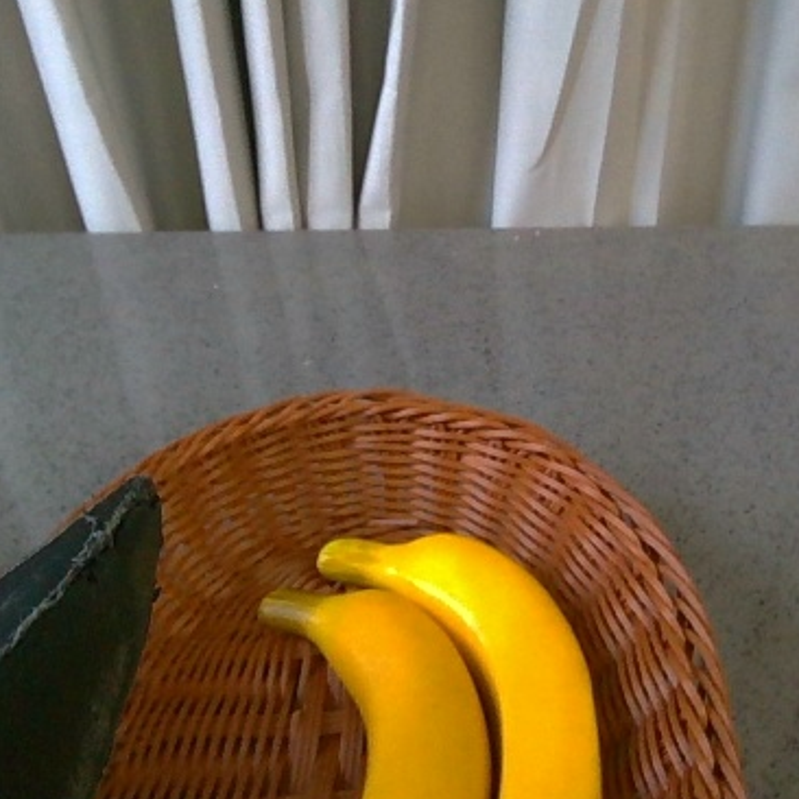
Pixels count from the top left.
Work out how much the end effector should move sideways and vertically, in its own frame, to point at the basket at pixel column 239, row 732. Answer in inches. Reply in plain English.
In gripper coordinates, pointing the fingers straight at the basket at pixel column 239, row 732 calls for a shift of 3.3 inches to the left and 8.7 inches down.

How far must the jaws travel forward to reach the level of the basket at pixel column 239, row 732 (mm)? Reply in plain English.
The gripper's remaining advance to be level with the basket at pixel column 239, row 732 is 119 millimetres.

